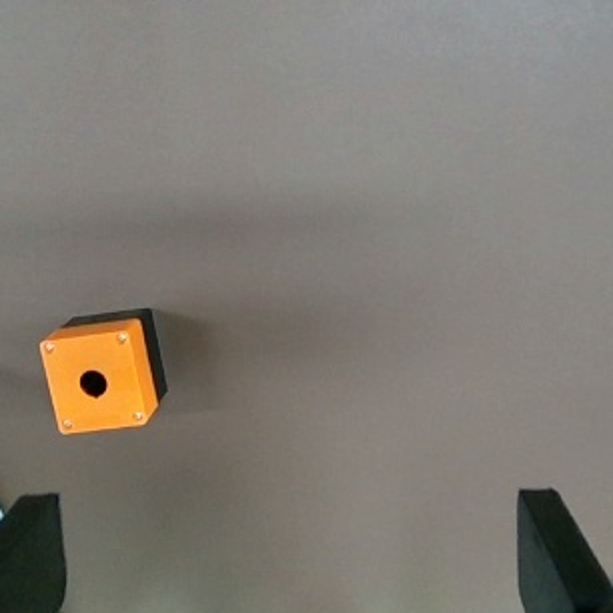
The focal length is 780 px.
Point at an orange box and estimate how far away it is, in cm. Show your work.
Position in the image: (107, 381)
Edge pixels: (49, 381), (160, 363)
Size in pixels = sqrt((160 - 49)^2 + (381 - 363)^2) = 112 px
Actual size: about 8.6 cm
Distance from the camera = focal length * actual size / size in pixels = 780 * 8.6 / 112 = 59.9 cm
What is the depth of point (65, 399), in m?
0.60
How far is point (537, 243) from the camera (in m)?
0.63
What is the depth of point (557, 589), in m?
0.12
